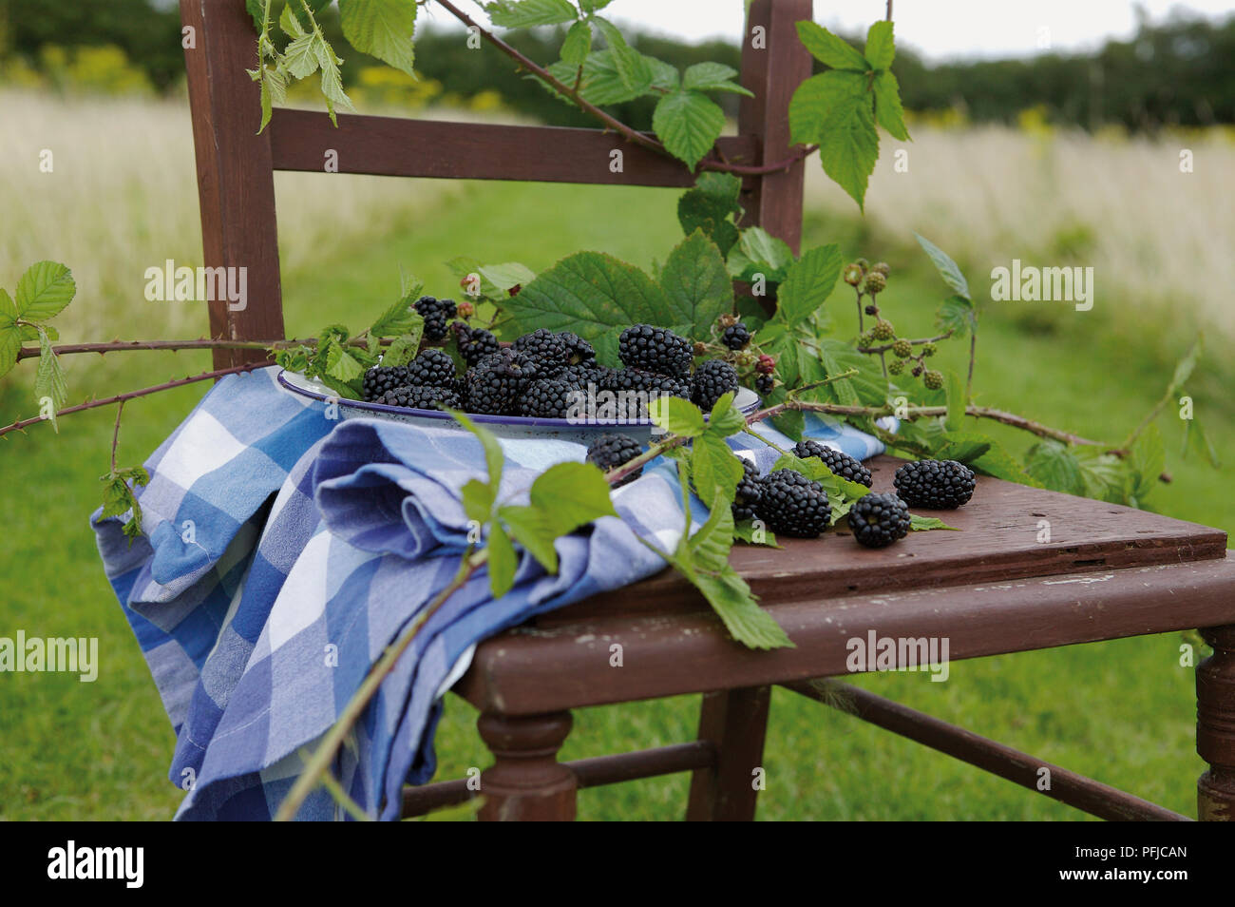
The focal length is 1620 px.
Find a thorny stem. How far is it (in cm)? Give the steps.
Pixel: (173, 346)
Edges: (17, 354), (388, 338)
Size in pixels = √((388 − 17)² + (354 − 338)²) = 371 px
True size ≈ 19.2 cm
Distance from the camera = focal length × true size / size in pixels = 1620 × 19.2 / 371 = 83.8 cm
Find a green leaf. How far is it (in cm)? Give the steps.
Pixel: (591, 301)
Edges: (507, 300), (674, 308)
Size in pixels = √((674 − 507)² + (308 − 300)²) = 167 px
True size ≈ 8.9 cm
Distance from the camera = focal length × true size / size in pixels = 1620 × 8.9 / 167 = 86.3 cm
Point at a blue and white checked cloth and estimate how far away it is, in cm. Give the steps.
Pixel: (338, 585)
Edges: (141, 646), (869, 436)
Size in pixels = √((869 − 141)² + (646 − 436)²) = 758 px
True size ≈ 33.2 cm
Distance from the camera = focal length × true size / size in pixels = 1620 × 33.2 / 758 = 71.0 cm
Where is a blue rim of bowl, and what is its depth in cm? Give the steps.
Pixel: (477, 416)
Edges: (276, 379), (754, 409)
Size in pixels = √((754 − 276)² + (409 − 379)²) = 479 px
True size ≈ 22.3 cm
Distance from the camera = focal length × true size / size in pixels = 1620 × 22.3 / 479 = 75.4 cm
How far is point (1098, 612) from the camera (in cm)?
72.7
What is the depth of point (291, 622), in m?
0.71
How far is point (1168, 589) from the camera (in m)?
0.74
